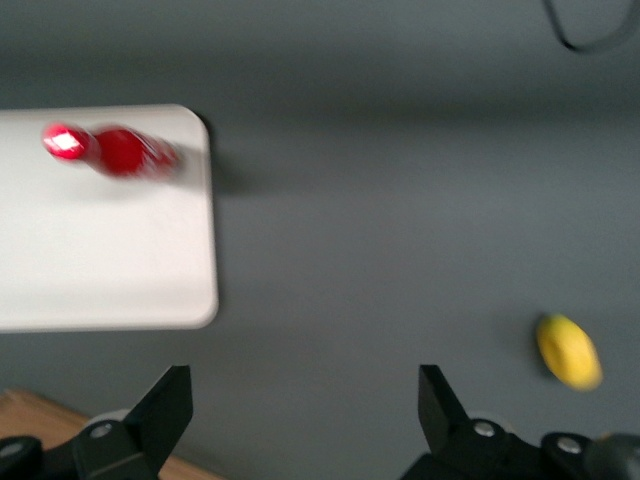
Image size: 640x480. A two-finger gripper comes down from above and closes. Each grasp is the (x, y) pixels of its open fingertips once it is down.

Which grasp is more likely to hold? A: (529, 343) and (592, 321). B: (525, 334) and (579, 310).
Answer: A

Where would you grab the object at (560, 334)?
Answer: [[538, 371], [592, 326]]

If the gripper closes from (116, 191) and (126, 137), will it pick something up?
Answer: No

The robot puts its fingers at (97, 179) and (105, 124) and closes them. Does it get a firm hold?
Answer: Yes

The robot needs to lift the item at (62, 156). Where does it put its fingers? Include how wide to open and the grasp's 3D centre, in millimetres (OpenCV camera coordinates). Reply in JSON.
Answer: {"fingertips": [[80, 184], [108, 118]], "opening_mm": 62, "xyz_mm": [-196, -76, 326]}

